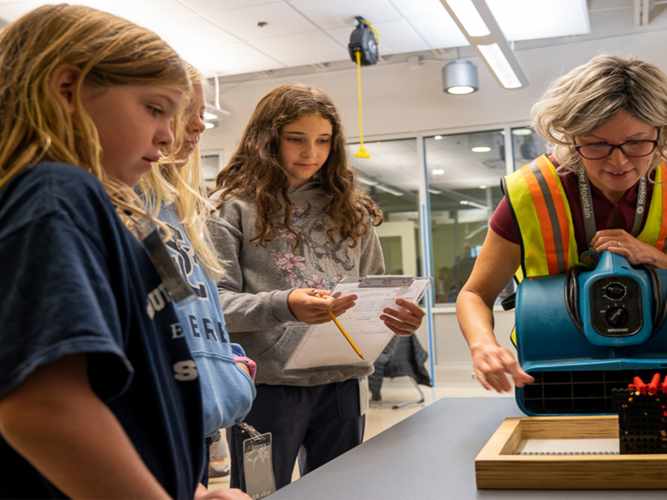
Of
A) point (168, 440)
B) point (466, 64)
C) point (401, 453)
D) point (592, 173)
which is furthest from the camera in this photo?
point (466, 64)

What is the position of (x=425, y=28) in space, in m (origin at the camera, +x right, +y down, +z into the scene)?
(0.69, -1.64, 5.05)

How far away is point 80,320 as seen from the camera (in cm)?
51

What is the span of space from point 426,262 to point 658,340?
5.27 metres

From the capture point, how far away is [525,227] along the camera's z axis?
1.28 metres

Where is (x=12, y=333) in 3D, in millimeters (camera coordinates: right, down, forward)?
(-230, 60, 505)

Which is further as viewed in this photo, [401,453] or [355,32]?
[355,32]

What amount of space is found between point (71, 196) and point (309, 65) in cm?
633

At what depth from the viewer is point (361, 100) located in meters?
6.61

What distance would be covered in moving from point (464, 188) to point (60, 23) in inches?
236

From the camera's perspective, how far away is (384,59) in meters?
6.38

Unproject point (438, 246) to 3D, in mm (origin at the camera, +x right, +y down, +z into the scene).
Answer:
(1017, -29, 6536)

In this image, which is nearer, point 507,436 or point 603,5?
point 507,436

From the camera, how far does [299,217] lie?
1691 millimetres

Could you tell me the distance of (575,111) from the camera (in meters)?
1.23

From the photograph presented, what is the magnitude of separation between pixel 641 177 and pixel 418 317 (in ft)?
1.84

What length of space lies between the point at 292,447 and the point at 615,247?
0.79 metres

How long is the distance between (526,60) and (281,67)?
2.19m

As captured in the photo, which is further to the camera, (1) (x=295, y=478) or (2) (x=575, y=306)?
(1) (x=295, y=478)

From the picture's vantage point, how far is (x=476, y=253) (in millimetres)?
6398

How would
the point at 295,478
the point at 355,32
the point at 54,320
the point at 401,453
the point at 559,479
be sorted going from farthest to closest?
the point at 355,32, the point at 295,478, the point at 401,453, the point at 559,479, the point at 54,320

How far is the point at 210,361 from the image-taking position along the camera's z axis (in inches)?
37.5

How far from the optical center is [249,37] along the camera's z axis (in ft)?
16.8
